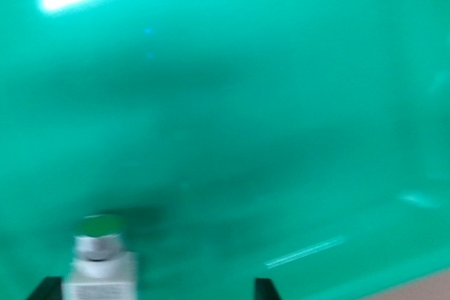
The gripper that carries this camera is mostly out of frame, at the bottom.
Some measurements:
fingers -> the green tray near column 250, row 93: lateral, vertical, depth in millimetres? 49 mm right; 93 mm up; 41 mm forward
